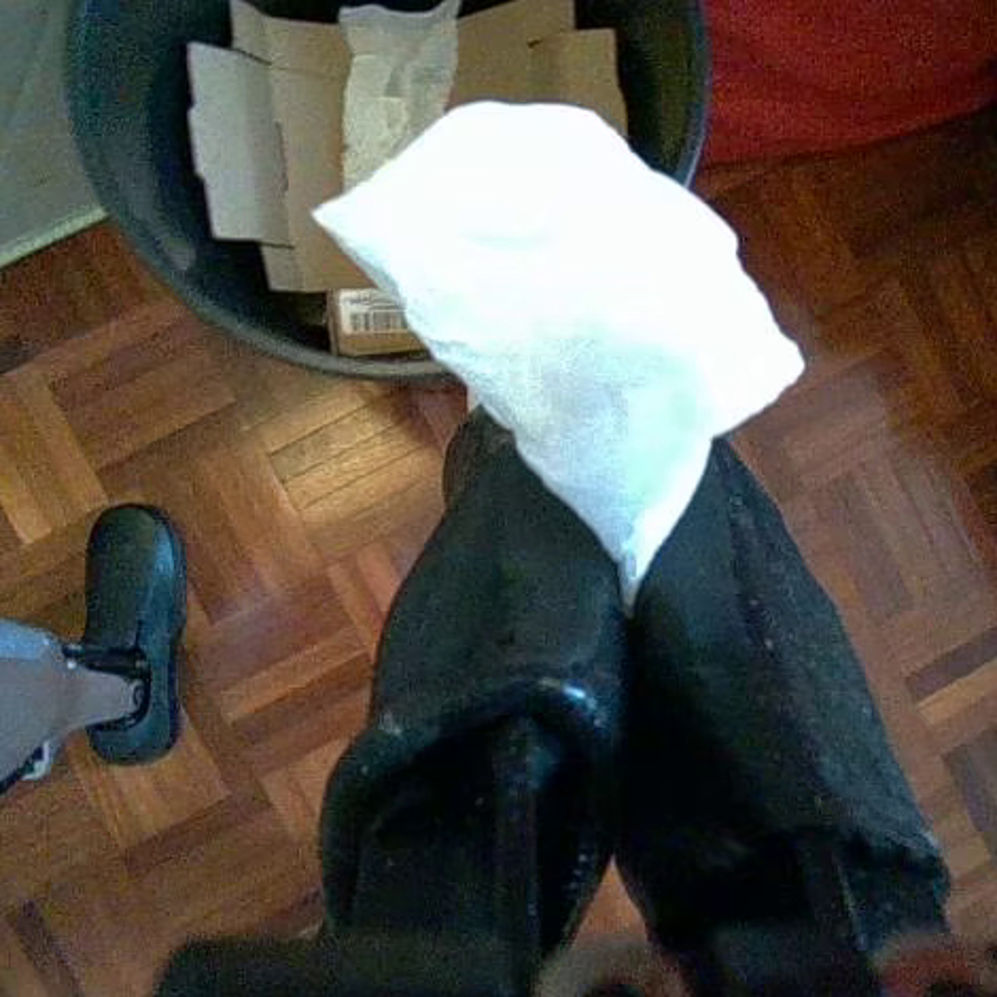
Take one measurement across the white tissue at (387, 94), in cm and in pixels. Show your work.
Actual size ≈ 6.2 cm
Edge pixels: (344, 95), (448, 93)
Size in pixels = √((448 − 344)² + (95 − 93)²) = 104 px
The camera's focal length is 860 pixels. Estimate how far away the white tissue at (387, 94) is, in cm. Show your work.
Depth = focal length × actual size / size in pixels = 860 × 6.2 / 104 = 51.3 cm
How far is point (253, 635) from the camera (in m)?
0.674
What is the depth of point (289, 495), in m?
0.670
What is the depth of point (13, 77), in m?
0.489
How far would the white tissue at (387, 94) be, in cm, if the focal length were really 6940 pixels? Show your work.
Depth = focal length × actual size / size in pixels = 6940 × 6.2 / 104 = 413.7 cm
